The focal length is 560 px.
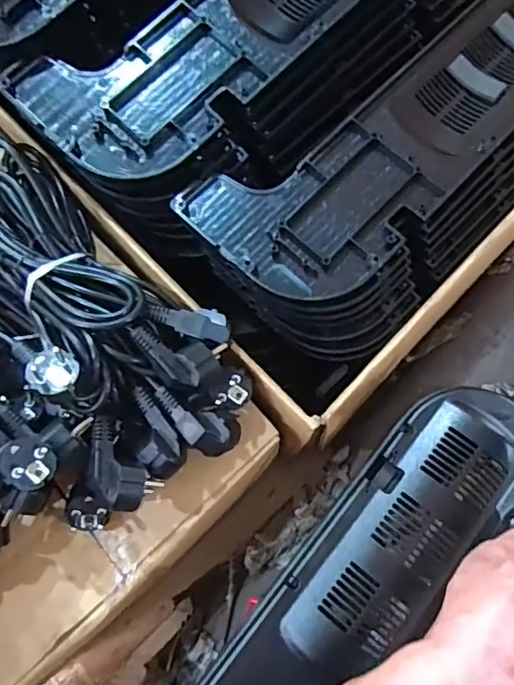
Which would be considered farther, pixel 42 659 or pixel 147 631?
pixel 147 631

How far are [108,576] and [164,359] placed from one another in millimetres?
183

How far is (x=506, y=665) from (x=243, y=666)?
0.204m

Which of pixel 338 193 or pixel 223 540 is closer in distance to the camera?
pixel 338 193

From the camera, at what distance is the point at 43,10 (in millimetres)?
489

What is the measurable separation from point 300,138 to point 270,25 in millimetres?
101

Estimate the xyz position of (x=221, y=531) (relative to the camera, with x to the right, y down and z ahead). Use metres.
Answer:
(-0.042, 0.236, 0.701)

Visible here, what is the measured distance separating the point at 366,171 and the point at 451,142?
0.087 metres

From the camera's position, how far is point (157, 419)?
17.04 inches

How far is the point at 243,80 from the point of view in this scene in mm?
490

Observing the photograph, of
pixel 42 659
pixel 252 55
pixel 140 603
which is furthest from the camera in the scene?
pixel 140 603

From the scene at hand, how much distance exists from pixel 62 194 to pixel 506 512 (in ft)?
1.558

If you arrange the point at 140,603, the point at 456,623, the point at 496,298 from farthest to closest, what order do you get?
the point at 140,603, the point at 496,298, the point at 456,623

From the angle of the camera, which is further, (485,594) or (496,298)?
(496,298)

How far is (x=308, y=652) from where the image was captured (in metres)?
0.443

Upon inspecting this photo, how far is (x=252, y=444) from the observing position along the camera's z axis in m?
0.470

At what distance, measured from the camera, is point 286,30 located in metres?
0.506

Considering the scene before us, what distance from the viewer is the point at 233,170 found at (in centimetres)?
51.4

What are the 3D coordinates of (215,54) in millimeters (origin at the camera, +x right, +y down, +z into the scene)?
(-35, -256, 499)

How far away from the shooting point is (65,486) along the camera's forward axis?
471mm

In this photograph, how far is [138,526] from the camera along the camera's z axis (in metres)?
0.464

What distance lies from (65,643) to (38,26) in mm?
513

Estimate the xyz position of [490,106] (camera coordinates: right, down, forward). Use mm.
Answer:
(220, -221, 515)
